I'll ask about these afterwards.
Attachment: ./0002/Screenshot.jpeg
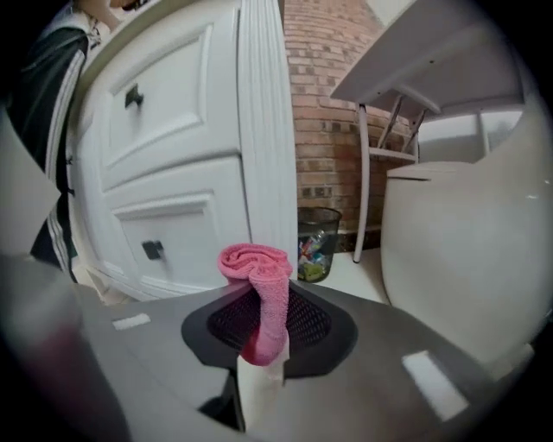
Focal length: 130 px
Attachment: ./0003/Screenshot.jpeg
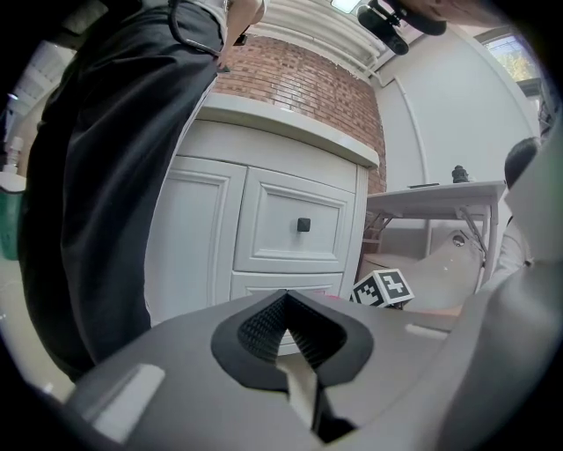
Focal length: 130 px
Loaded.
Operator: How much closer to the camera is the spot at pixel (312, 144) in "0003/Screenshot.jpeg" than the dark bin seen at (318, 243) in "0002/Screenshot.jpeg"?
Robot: 170 mm.
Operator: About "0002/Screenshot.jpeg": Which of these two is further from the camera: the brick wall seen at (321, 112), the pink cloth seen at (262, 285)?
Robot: The brick wall.
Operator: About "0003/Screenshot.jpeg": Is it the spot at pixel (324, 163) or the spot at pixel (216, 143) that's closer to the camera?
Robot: The spot at pixel (216, 143).
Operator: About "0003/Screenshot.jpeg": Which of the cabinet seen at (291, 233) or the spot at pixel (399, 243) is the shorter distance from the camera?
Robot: The cabinet seen at (291, 233).
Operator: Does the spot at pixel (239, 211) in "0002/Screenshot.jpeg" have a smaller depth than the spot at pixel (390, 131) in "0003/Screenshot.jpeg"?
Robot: Yes.
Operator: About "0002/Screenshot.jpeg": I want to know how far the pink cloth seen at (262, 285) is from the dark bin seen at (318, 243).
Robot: About 417 mm.
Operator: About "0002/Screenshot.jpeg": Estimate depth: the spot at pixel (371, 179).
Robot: About 565 mm.
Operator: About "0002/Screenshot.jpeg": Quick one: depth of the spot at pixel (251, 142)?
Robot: About 114 mm.
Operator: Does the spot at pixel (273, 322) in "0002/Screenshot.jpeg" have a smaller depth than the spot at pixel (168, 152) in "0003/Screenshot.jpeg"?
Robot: Yes.
